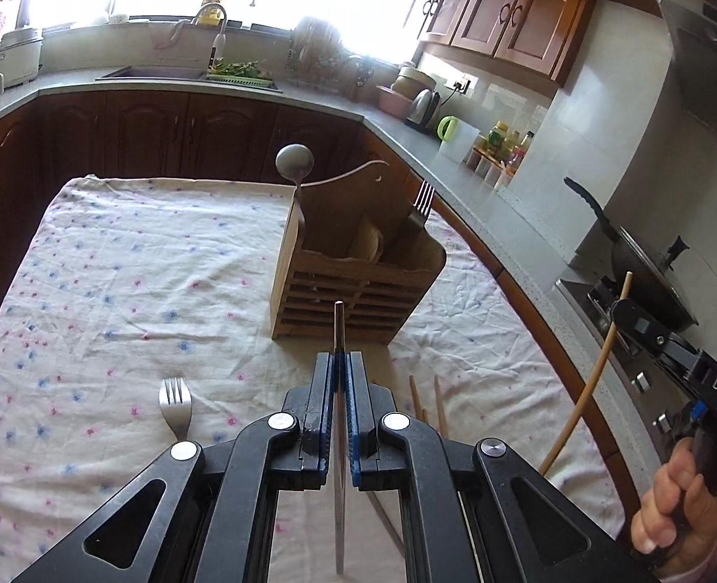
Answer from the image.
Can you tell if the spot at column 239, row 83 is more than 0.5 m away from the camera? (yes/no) yes
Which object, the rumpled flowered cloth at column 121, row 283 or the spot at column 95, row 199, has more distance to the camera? the spot at column 95, row 199
